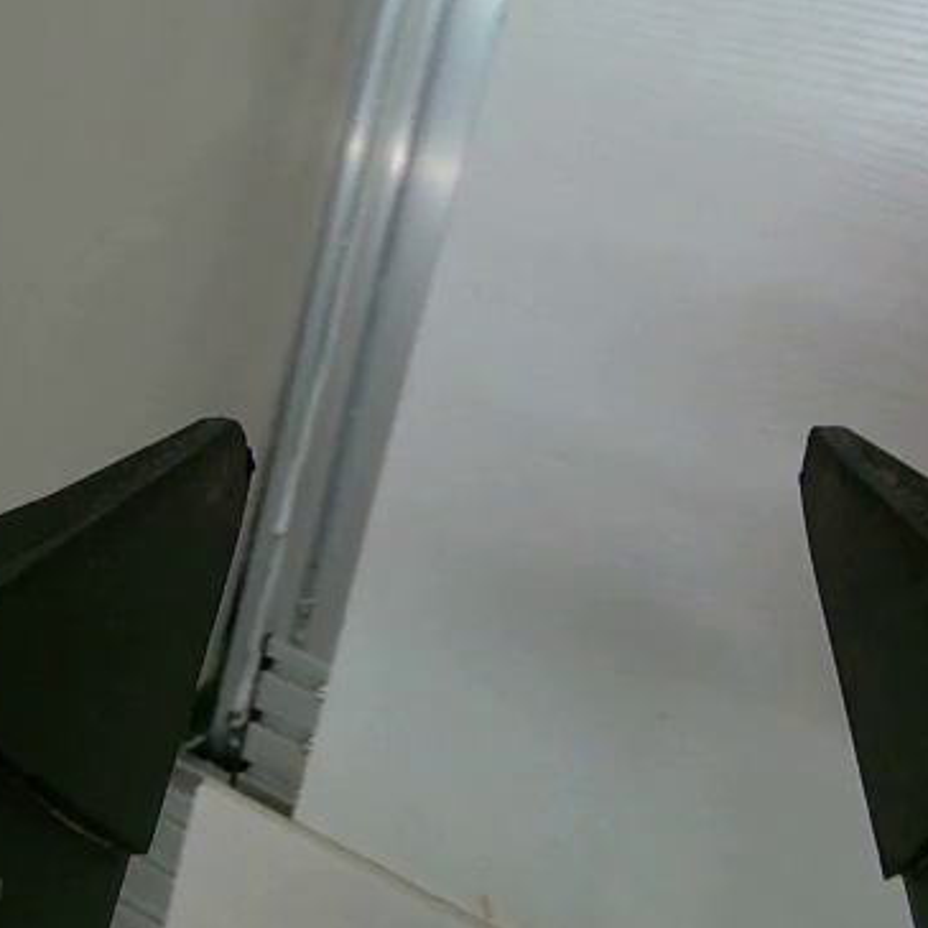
Query: How much left-right adjustment before the fingers are lined up with the aluminium rail near (x=398, y=220)?
A: 0.070 m to the left B: 0.070 m to the right
Result: A
Query: Robot self-check: advance 0.13 m in gripper direction; still short of the aluminium rail near (x=398, y=220)?
A: No B: Yes
Result: B
